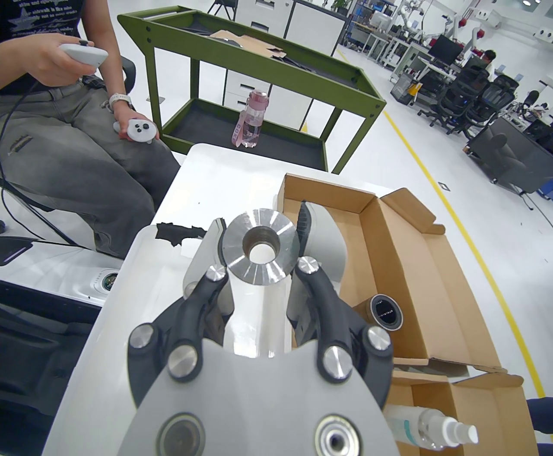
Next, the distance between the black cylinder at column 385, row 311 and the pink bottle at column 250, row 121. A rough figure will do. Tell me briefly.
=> approx 31 inches
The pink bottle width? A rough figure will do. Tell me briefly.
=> Approximately 4 inches.
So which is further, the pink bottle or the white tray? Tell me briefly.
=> The pink bottle is further.
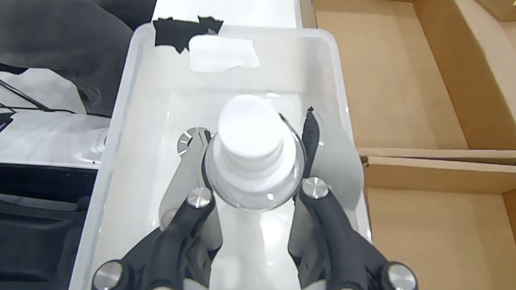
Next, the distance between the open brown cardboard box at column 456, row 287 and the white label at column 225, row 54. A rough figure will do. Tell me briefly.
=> approx 13 inches
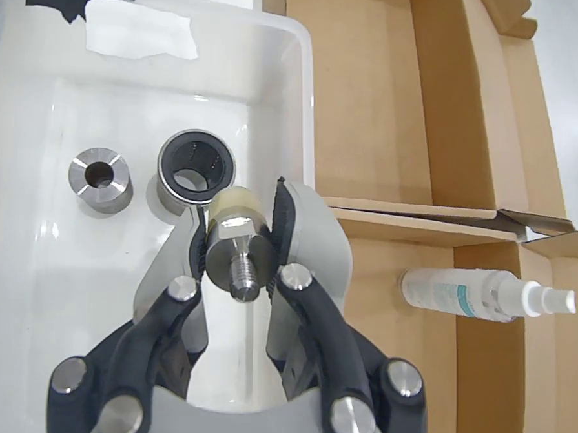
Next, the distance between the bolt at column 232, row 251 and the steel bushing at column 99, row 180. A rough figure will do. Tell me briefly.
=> approx 6 inches
